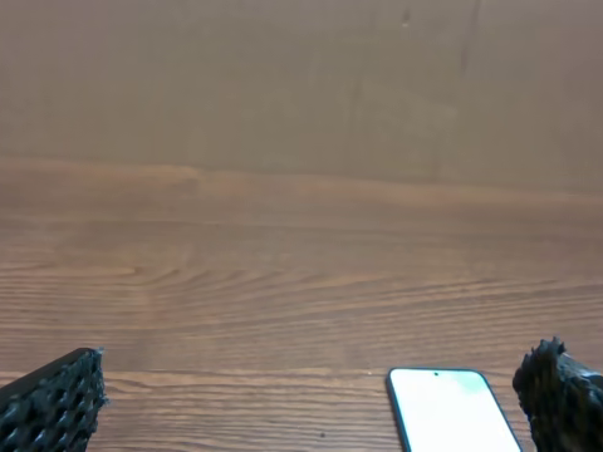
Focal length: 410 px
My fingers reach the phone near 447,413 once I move 4.0 inches right, 6.5 inches down and 4.9 inches forward.
